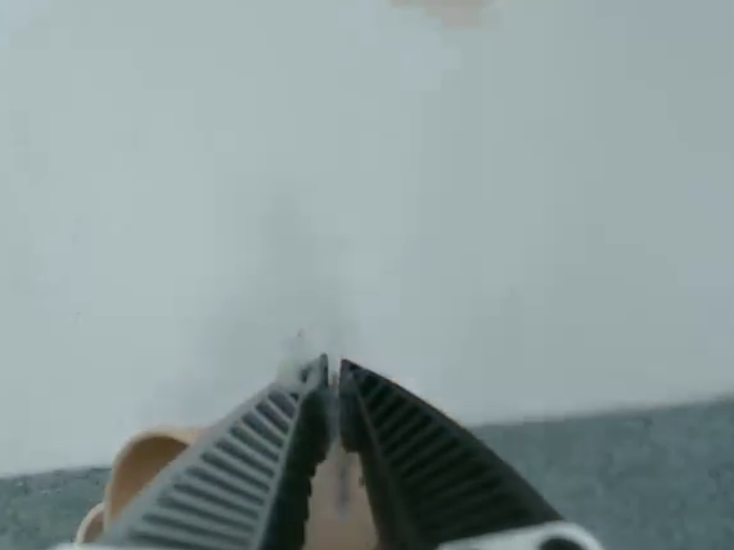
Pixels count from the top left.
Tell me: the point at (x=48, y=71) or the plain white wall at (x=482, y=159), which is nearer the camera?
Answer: The nearer one is the point at (x=48, y=71).
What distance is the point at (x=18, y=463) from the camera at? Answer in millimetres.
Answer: 382 millimetres, roughly.
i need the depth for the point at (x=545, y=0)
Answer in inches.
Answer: Roughly 12.2 inches.
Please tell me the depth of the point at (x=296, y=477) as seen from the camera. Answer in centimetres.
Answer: The point at (x=296, y=477) sits about 9.9 centimetres away.
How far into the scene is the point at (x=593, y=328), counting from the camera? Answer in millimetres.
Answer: Close to 481 millimetres.
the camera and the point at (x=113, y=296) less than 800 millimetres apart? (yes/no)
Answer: yes
